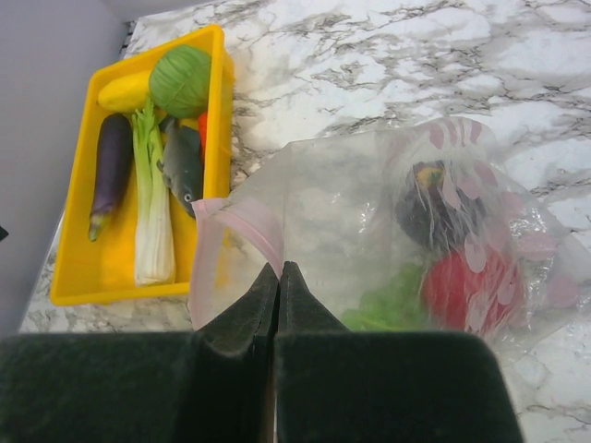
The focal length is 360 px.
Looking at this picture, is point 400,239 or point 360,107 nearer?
point 400,239

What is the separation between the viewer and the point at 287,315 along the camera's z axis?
0.091 metres

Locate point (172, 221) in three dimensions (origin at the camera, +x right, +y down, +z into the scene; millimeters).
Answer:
(-171, -3, 492)

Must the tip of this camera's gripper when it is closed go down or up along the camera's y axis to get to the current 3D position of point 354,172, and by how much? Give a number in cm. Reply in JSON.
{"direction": "up", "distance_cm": 7.9}

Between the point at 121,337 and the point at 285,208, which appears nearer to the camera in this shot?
the point at 121,337

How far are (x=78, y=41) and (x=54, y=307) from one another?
473mm

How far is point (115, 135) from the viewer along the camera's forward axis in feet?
1.786

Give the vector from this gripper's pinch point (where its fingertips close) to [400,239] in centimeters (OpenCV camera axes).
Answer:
(11.1, -0.3, 22.3)

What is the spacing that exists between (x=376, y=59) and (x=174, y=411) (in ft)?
1.620

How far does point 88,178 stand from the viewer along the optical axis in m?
0.531

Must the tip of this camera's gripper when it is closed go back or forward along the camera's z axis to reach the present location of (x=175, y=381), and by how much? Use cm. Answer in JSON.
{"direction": "back", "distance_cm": 11.5}

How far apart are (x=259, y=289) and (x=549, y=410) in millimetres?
313

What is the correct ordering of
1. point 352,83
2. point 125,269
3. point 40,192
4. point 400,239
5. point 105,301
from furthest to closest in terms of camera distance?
point 40,192 → point 125,269 → point 352,83 → point 105,301 → point 400,239

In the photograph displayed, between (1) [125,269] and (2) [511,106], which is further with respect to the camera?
(1) [125,269]

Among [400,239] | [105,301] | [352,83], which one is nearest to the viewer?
[400,239]

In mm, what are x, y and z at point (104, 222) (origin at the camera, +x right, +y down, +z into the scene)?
(-274, -1, 511)

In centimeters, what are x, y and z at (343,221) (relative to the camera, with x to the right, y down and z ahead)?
(5.2, -0.3, 41.0)

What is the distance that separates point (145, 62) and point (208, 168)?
253mm

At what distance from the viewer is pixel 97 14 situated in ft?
2.230

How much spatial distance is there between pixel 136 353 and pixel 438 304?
11.27 inches

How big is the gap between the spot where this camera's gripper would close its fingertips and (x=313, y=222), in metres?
0.276

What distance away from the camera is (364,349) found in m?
0.033

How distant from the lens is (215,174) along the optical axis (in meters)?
0.424

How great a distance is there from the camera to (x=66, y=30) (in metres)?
0.632

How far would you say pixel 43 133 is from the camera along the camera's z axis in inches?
24.15

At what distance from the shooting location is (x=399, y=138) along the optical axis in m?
0.408

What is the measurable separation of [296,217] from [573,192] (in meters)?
0.277
